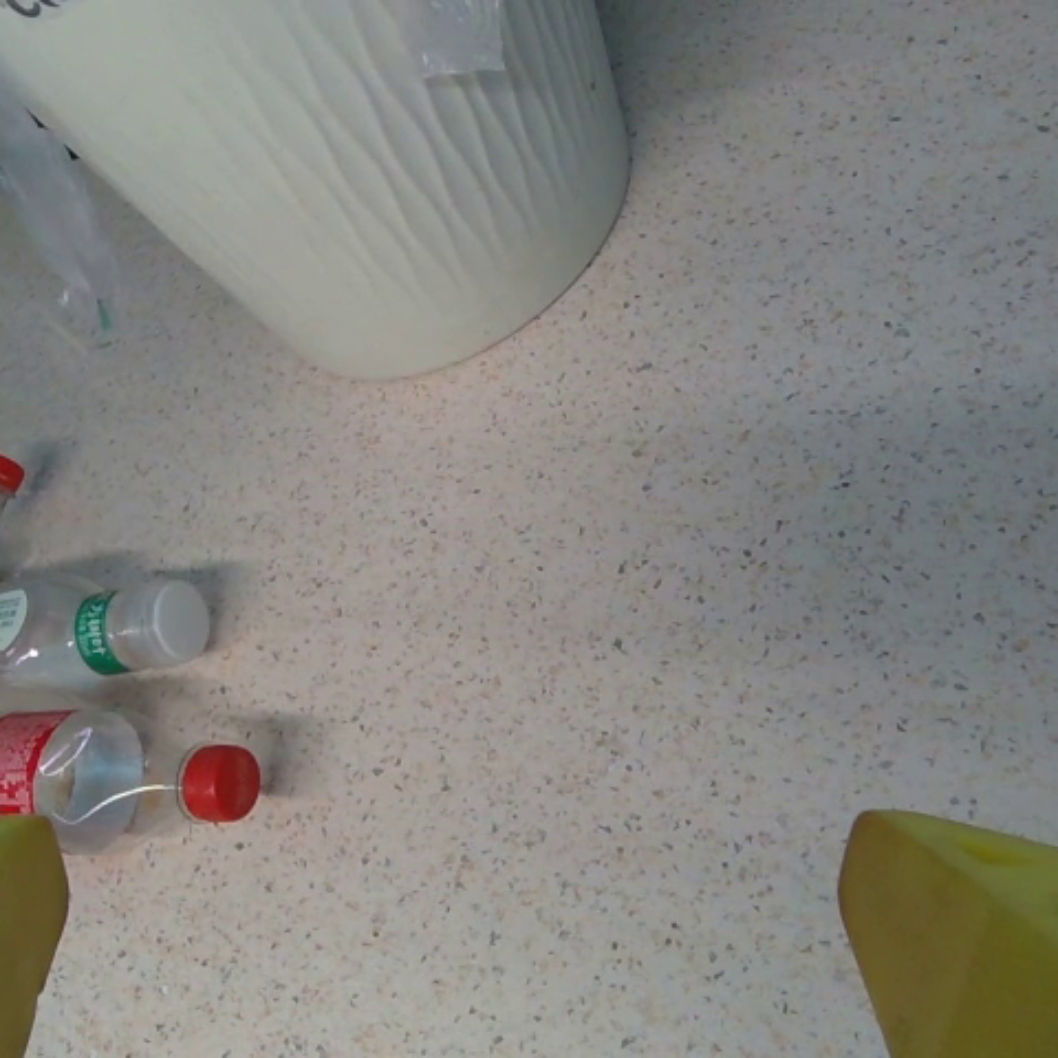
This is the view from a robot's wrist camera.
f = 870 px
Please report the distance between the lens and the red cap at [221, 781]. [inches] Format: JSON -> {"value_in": 13.2}
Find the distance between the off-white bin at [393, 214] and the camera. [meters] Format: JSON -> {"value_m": 0.339}
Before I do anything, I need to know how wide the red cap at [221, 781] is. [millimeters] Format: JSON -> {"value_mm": 30}
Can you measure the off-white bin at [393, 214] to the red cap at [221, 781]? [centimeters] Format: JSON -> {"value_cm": 23.2}
